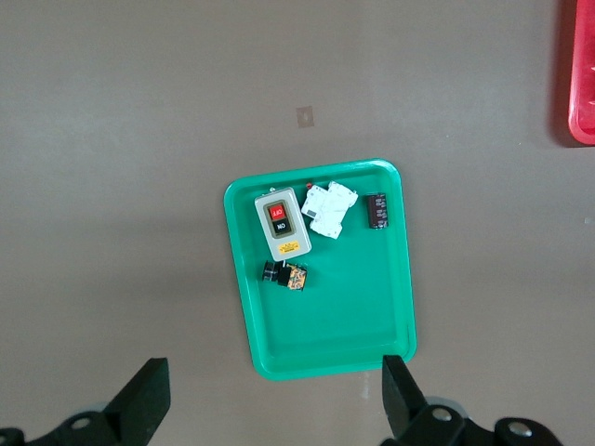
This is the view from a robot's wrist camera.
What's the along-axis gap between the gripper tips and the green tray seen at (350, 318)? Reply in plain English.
The approach-axis offset between the TCP and the green tray seen at (350, 318) is 416 mm.
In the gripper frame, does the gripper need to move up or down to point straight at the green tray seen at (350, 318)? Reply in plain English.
In the end effector's frame, pointing straight at the green tray seen at (350, 318) requires the gripper to move down.
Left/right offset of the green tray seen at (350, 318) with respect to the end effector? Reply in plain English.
With respect to the gripper tips, the lateral displacement of the green tray seen at (350, 318) is 91 mm right.
